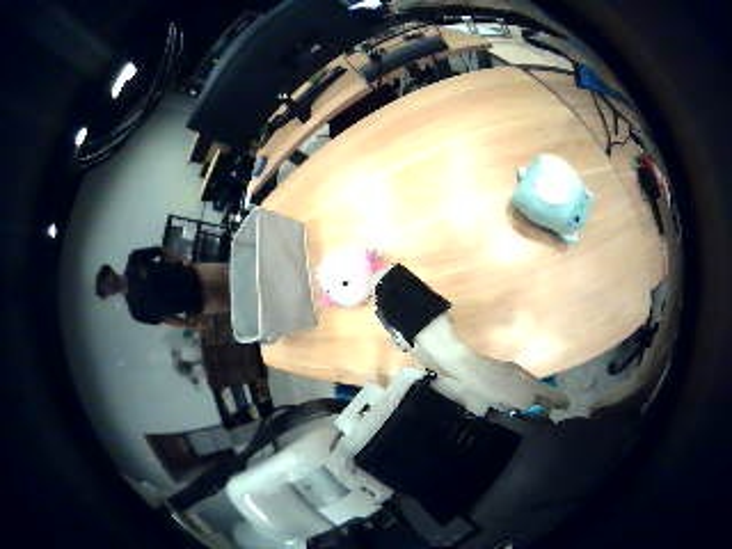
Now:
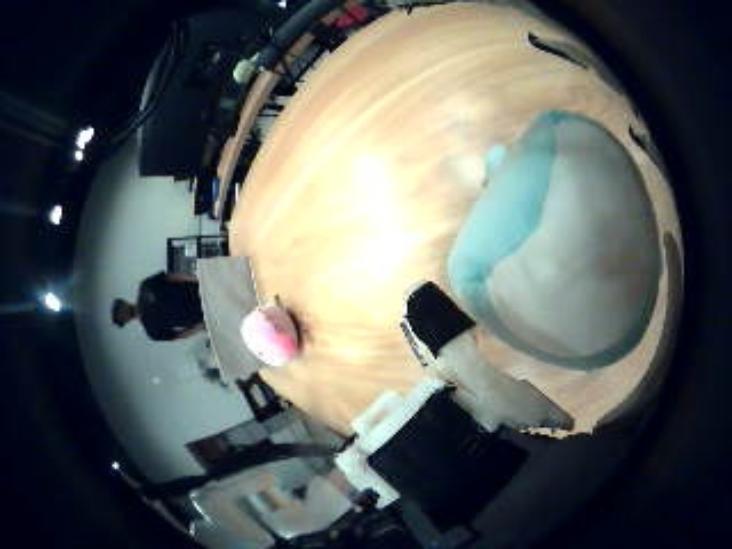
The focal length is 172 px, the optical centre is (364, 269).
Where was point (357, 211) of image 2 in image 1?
[453, 184]
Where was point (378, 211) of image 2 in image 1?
[467, 185]
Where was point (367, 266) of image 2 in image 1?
[459, 212]
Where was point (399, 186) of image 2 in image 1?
[479, 176]
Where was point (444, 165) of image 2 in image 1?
[500, 170]
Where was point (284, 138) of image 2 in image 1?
[375, 135]
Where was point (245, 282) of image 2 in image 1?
[298, 242]
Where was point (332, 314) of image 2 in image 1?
[424, 249]
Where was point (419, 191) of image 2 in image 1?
[489, 179]
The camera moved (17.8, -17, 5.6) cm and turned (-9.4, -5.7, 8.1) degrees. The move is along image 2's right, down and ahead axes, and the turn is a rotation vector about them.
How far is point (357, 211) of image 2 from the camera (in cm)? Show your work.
In image 1: (453, 184)
Lens distortion: too large to triangulate
Depth by eye: about 18.4 cm
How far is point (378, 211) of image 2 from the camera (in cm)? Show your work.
In image 1: (467, 185)
Lens distortion: too large to triangulate
Depth by eye: about 16.8 cm
